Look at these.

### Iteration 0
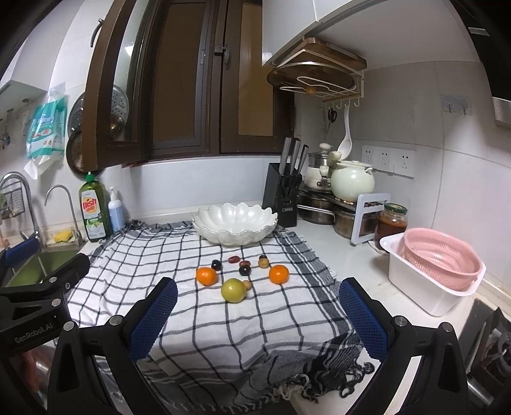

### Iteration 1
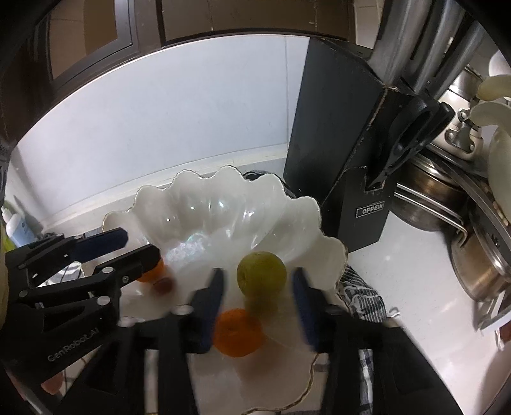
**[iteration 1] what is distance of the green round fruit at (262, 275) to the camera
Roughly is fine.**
17 cm

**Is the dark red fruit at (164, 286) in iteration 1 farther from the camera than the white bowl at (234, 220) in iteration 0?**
no

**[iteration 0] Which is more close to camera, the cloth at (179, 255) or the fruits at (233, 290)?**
the fruits

